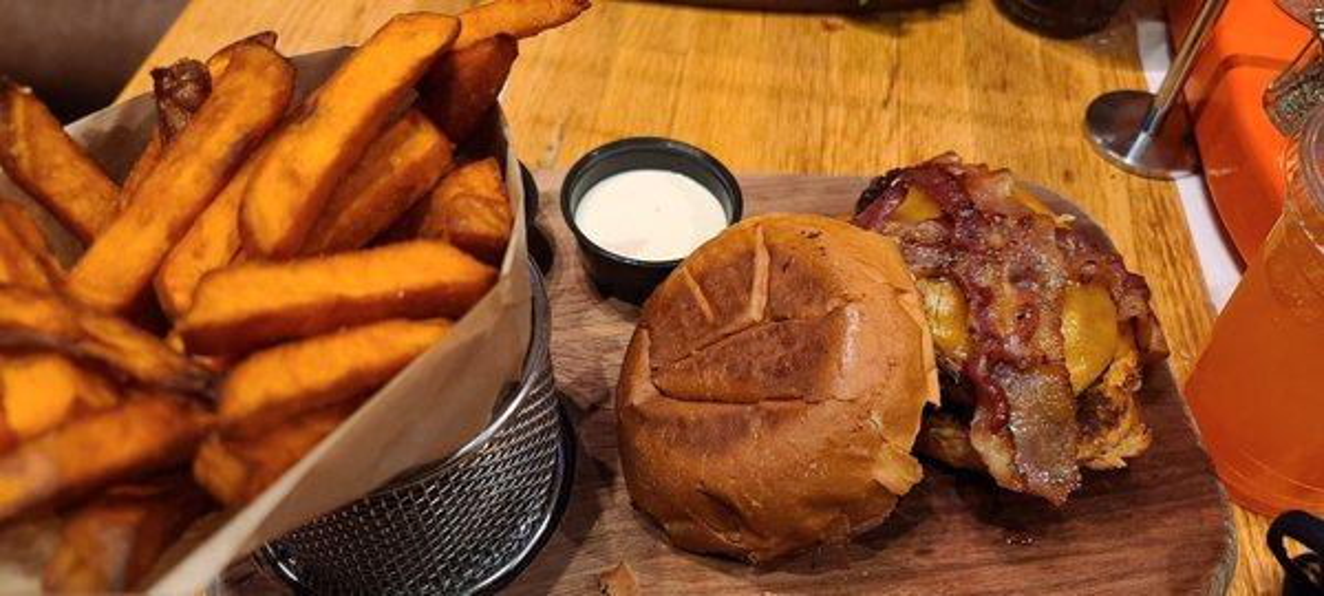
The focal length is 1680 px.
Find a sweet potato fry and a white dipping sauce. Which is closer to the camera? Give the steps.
Sweet potato fry: at (329, 294), depth ≈ 40.6 cm
White dipping sauce: at (649, 215), depth ≈ 58.3 cm
Compare the depths: 40.6 < 58.3
Closer to the camera: sweet potato fry
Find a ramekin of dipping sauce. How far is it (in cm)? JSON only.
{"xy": [645, 210], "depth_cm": 58.4}
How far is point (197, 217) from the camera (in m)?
0.432
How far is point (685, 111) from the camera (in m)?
0.681
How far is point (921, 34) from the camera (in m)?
0.718
